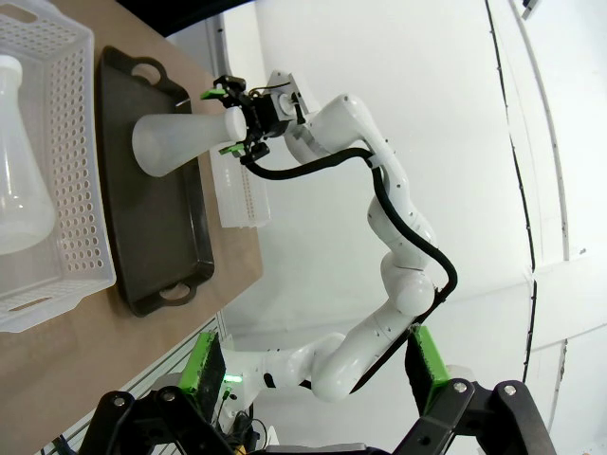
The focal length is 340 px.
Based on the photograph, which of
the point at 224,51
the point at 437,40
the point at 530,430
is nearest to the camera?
the point at 530,430

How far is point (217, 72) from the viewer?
1003mm

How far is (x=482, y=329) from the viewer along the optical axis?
172.6 centimetres

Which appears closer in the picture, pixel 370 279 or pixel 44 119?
pixel 44 119

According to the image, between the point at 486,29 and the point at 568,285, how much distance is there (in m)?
1.535

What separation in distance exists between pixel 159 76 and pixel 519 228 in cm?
178.4

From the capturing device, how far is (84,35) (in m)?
0.277

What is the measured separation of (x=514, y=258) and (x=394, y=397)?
1.048 m

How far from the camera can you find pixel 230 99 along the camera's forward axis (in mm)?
536

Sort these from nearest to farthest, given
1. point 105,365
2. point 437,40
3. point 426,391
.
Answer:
point 426,391 < point 105,365 < point 437,40

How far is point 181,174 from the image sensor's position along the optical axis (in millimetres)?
634

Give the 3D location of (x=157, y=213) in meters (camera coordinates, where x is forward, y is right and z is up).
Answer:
(0.534, -0.240, 0.031)

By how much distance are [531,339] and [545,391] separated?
0.540 metres

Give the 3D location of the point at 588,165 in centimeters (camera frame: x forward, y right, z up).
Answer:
(147.9, 165.6, 38.8)

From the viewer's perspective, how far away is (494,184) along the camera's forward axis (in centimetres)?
158.2

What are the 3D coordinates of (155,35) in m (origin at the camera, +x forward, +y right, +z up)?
(0.568, -0.297, 0.395)

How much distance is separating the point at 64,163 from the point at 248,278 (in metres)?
0.662

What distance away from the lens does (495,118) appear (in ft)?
4.994

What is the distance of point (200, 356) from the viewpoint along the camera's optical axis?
4.65 inches

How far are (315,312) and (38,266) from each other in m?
1.714

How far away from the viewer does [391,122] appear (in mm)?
1606

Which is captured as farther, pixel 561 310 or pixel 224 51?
pixel 561 310

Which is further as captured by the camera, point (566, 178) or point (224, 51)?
point (566, 178)
